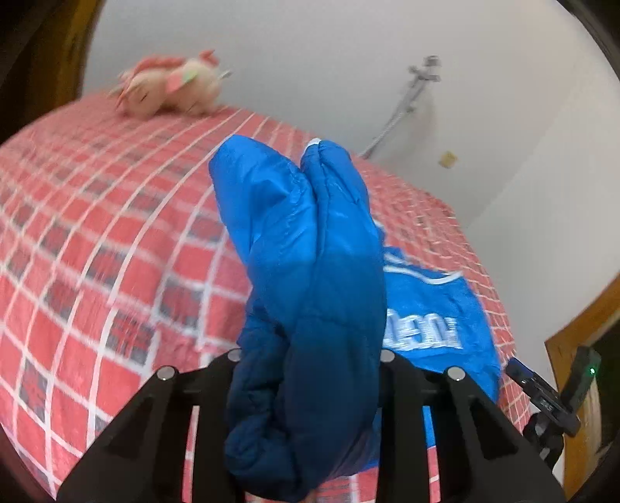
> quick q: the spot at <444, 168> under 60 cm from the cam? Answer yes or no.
No
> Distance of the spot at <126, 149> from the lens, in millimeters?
Depth: 296 mm.
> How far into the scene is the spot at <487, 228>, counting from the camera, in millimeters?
The depth is 1284 mm.
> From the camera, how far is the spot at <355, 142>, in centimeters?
The spot at <355, 142> sits about 111.1 cm away.
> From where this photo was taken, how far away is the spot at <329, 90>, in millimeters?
Looks like 923 mm.
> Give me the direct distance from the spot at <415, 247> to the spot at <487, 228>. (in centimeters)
124.1 cm or so.
